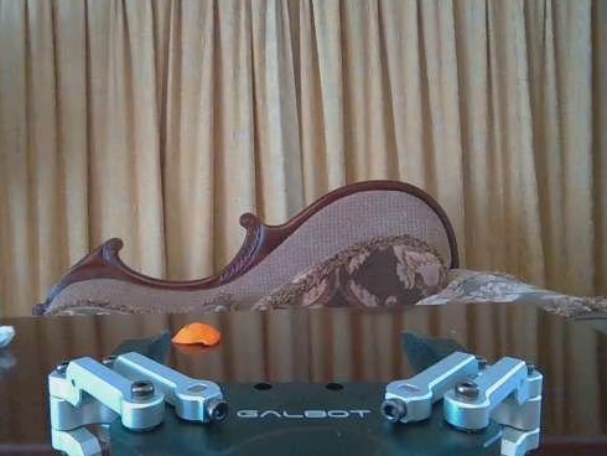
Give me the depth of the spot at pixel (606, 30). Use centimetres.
251.7 cm
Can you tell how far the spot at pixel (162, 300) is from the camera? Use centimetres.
184.0 cm
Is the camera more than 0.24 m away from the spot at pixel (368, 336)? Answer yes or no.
yes
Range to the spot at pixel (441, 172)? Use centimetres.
251.3 cm
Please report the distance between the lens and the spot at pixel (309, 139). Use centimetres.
250.3 cm
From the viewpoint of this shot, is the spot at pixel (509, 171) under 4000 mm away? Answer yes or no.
yes
